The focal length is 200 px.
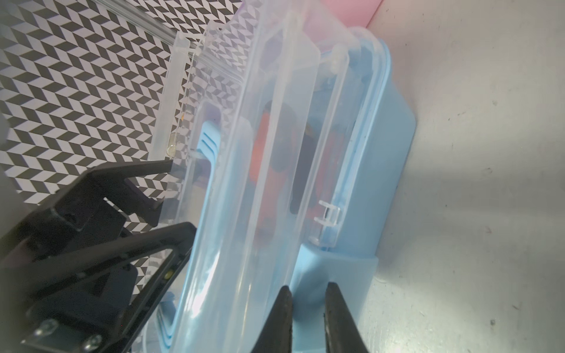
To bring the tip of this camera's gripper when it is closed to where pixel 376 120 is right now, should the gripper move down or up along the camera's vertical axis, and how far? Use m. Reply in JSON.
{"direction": "up", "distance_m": 0.080}

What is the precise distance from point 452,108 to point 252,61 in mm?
137

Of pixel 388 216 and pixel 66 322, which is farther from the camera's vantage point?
pixel 388 216

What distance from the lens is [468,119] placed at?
0.415 feet

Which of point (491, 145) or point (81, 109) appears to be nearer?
point (491, 145)

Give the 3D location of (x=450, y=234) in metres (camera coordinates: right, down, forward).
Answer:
(0.101, 0.031, 0.123)

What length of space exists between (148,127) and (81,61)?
0.640 ft

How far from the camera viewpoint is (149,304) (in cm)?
11.7

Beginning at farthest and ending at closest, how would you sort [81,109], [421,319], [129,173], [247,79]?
[81,109], [129,173], [421,319], [247,79]

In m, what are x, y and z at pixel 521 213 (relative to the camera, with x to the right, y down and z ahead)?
(0.123, 0.016, 0.104)

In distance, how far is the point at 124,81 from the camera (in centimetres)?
57.1

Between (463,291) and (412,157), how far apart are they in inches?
3.27

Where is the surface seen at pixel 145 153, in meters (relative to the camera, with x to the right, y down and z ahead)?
(-0.449, -0.080, 0.622)

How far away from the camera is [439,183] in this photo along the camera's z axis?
13.1cm

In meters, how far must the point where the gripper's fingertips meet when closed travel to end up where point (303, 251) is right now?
0.019

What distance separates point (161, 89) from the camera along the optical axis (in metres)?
0.642

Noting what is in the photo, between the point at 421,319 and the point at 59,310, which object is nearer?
the point at 59,310

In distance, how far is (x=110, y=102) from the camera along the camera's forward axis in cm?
55.2

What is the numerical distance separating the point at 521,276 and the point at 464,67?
0.121 meters

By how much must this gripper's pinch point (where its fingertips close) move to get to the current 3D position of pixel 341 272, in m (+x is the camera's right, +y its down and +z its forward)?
(0.023, -0.006, 0.009)

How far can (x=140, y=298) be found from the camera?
115 millimetres

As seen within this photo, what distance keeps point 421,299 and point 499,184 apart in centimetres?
7.9

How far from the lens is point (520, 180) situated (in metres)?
0.106

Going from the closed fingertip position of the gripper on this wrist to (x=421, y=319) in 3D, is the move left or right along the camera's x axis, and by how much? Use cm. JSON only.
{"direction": "right", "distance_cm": 7.9}

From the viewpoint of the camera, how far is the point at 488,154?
117 millimetres

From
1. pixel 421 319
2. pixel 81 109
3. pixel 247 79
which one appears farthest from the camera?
pixel 81 109

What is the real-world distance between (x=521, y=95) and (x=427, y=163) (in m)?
0.055
